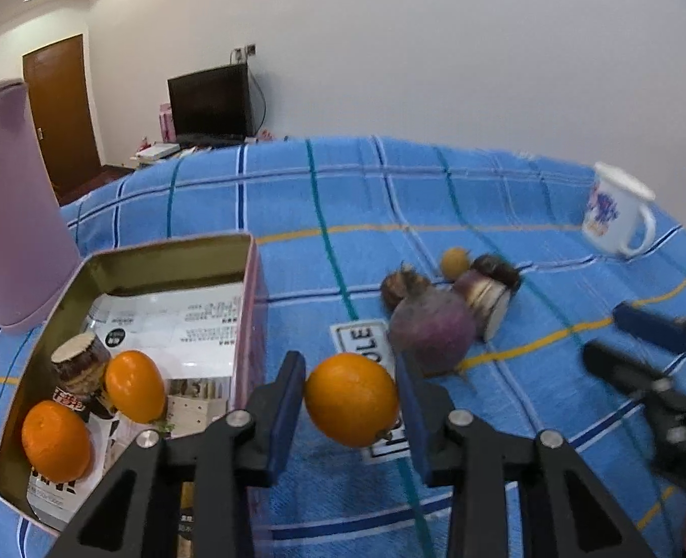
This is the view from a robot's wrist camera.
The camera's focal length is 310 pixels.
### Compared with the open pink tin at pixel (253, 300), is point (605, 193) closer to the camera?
No.

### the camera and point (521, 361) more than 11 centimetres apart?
Yes.

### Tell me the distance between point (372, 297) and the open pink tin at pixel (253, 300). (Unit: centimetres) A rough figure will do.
9 centimetres

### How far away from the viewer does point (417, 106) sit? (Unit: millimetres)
Somewhere near 1145 millimetres.

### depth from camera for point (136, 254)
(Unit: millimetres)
Its depth is about 195 millimetres.

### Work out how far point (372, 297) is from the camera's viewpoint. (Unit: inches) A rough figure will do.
Looks like 9 inches.

